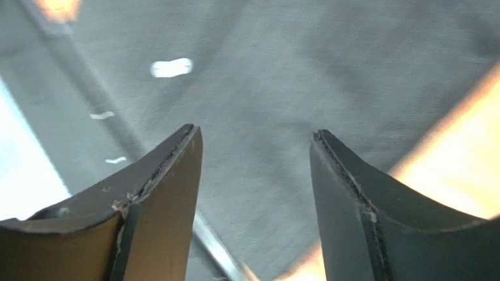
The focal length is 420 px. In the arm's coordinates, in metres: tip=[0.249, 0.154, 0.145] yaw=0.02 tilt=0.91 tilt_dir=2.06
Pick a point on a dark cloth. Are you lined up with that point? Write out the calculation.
Dark cloth: at (284, 22)
Spot straight below the gripper: (365, 96)
Offset right in the picture ~ -0.057 m
Offset up in the picture ~ 0.048 m
Picture right, in the arm's axes = (cos(yaw), sin(yaw)) = (cos(0.02), sin(0.02)) = (1.000, 0.020)
Picture up, in the arm's axes = (-sin(yaw), cos(yaw)) = (-0.020, 1.000)
Move = offset right * picture right + offset up * picture up = -0.057 * (1.000, 0.020) + 0.048 * (-0.020, 1.000) = (-0.058, 0.047) m
New position = tip + move = (0.249, 0.154) + (-0.058, 0.047) = (0.191, 0.201) m
Length of the move = sqrt((-0.058)**2 + 0.047**2) = 0.075 m
Lined up (within 0.02 m)? 0.075 >= 0.02, so no
